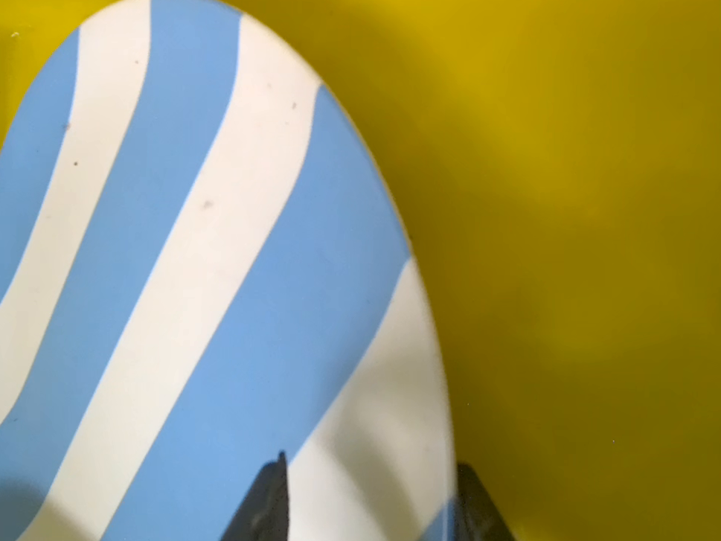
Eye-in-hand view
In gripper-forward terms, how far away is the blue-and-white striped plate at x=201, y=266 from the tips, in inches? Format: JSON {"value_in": 2.0}
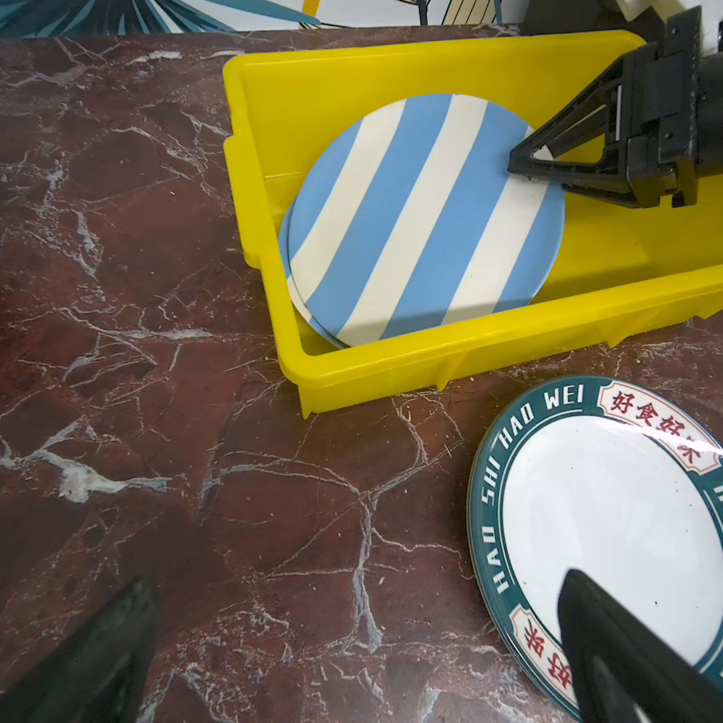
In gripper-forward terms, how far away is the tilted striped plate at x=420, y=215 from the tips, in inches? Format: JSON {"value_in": 10.0}
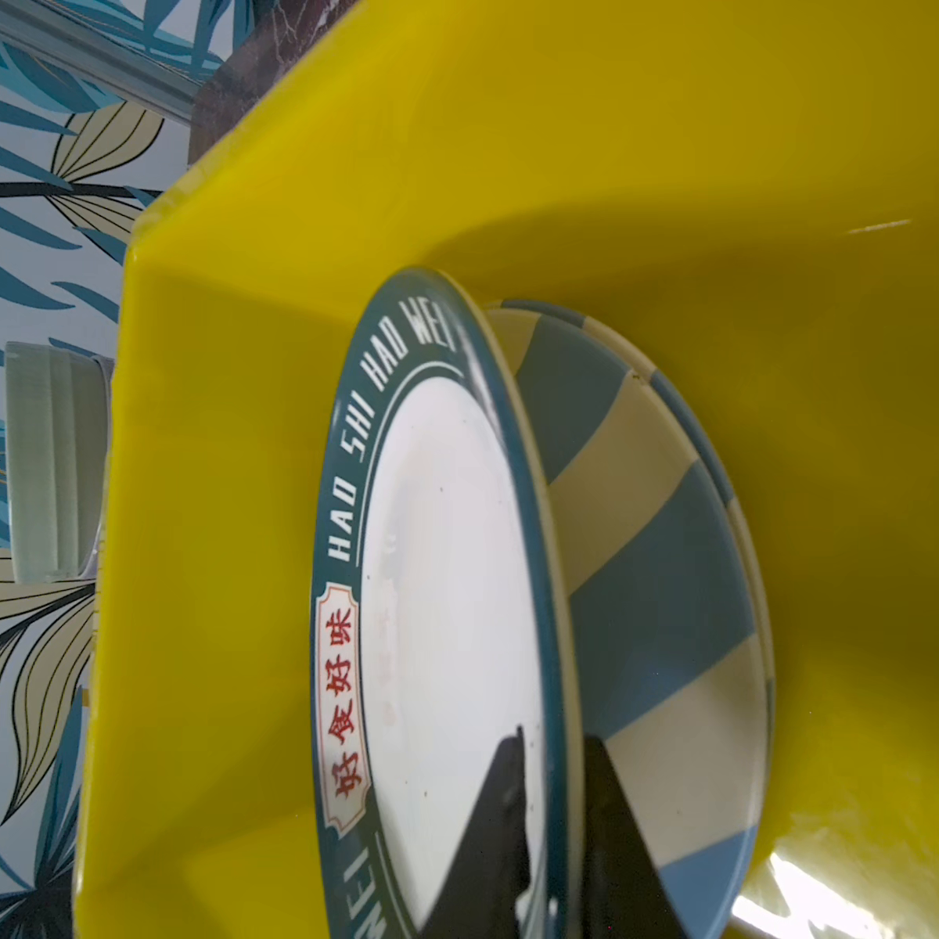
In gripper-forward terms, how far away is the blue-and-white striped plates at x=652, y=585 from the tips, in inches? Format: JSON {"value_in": 1.7}
